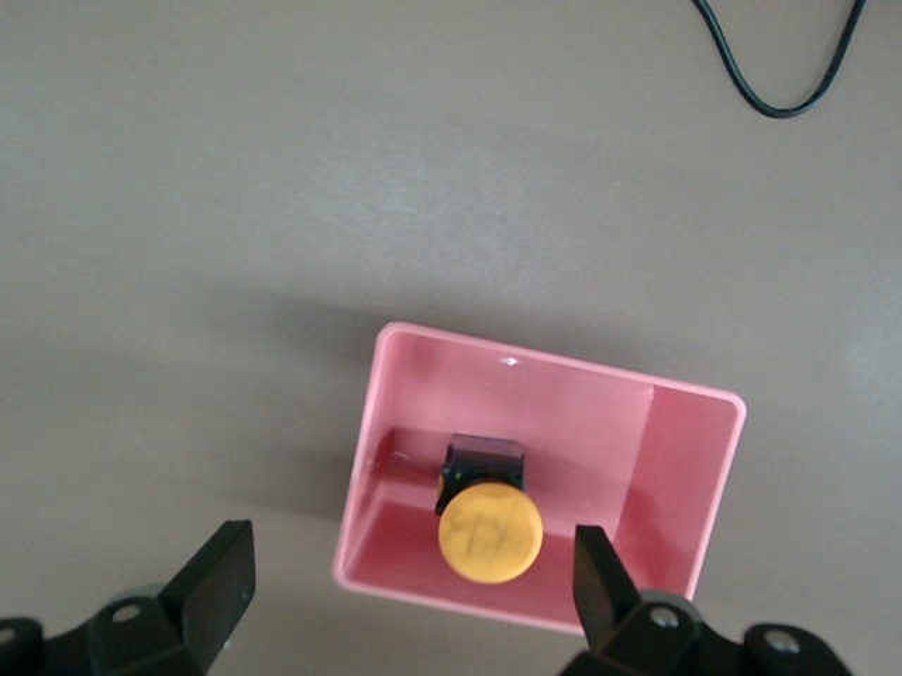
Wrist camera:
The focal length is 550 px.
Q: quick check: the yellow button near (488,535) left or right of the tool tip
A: Going by the photo, right.
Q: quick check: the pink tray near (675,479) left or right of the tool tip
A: Going by the photo, right.
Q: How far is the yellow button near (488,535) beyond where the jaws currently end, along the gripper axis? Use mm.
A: Around 35 millimetres to go.
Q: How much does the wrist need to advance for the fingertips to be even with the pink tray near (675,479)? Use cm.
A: Roughly 7.7 centimetres.
